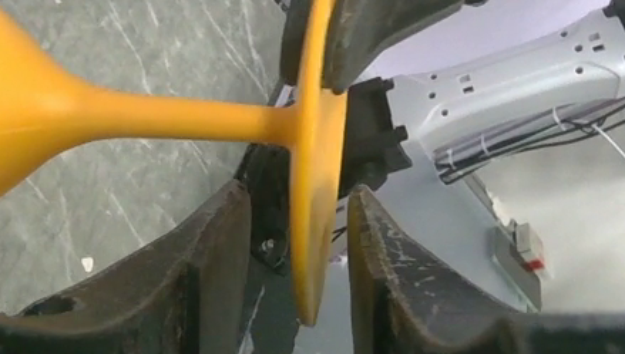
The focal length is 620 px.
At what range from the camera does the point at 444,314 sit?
75 millimetres

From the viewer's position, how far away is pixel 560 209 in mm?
1077

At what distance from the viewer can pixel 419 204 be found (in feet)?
2.691

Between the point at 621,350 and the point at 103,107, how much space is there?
11.1 centimetres

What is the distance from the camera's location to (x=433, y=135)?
513 millimetres

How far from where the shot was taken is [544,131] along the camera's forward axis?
0.801 meters

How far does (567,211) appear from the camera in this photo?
1078 mm

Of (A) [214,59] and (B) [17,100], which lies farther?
(A) [214,59]

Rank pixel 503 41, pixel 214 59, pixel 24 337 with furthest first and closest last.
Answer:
pixel 503 41 → pixel 214 59 → pixel 24 337

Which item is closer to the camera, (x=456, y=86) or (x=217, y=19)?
(x=456, y=86)

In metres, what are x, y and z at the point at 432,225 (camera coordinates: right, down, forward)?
(0.159, 0.063, 0.820)

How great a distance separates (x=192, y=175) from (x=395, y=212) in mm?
308

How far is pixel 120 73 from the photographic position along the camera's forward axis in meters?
0.513

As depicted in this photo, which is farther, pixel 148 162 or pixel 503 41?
pixel 503 41

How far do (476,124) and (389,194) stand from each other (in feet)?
0.872

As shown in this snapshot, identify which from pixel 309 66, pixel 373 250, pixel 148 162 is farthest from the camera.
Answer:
pixel 148 162

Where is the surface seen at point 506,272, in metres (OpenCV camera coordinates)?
(0.293, 0.142, 0.936)

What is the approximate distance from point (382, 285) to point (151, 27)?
20.48 inches

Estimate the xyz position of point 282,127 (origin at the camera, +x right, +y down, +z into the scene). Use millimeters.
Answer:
(-6, -10, 127)

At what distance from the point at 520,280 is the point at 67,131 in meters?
0.927

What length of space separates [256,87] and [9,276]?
0.327 meters

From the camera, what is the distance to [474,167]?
874 mm

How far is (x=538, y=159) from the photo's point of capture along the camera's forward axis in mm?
1019
